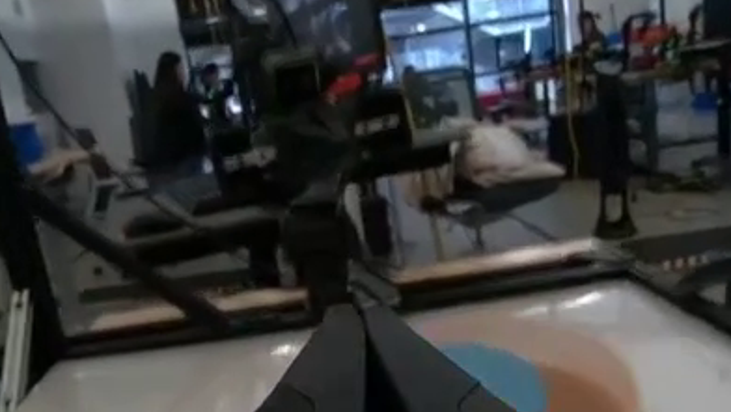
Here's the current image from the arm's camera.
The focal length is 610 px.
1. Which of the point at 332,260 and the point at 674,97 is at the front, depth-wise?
The point at 332,260.
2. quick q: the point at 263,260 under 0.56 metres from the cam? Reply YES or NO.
NO.
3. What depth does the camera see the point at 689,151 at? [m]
Around 4.1 metres.
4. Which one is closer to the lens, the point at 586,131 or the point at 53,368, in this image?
Closer: the point at 53,368
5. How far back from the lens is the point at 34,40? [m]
4.3 metres, roughly.
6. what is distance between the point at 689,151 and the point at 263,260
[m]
That's roughly 3.7 metres.
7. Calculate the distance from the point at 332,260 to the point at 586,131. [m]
roughly 3.4 metres
